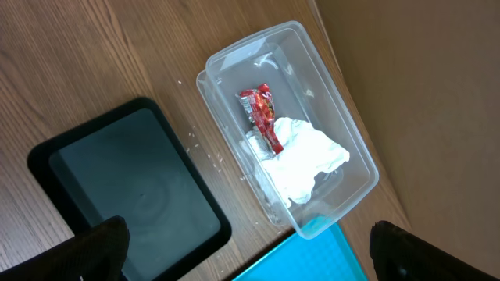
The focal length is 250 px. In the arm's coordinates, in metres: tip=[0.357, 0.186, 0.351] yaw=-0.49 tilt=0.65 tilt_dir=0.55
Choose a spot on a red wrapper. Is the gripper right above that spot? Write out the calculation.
Red wrapper: at (255, 97)
Going straight down, the gripper lands at: (174, 179)
Error right in the image ≈ 0.138 m
Error up in the image ≈ 0.149 m
Image right, in the arm's axes = (cos(yaw), sin(yaw)) = (cos(-0.49), sin(-0.49)) = (0.882, -0.471)
Image up, in the arm's axes = (-sin(yaw), cos(yaw)) = (0.471, 0.882)
Move = error right * image right + error up * image up = 0.138 * (0.882, -0.471) + 0.149 * (0.471, 0.882) = (0.192, 0.066) m
New position = tip + move = (0.357, 0.186) + (0.192, 0.066) = (0.549, 0.252) m
Length of the move = sqrt(0.192^2 + 0.066^2) = 0.203 m
Lined up (within 0.02 m)? 0.203 >= 0.02, so no
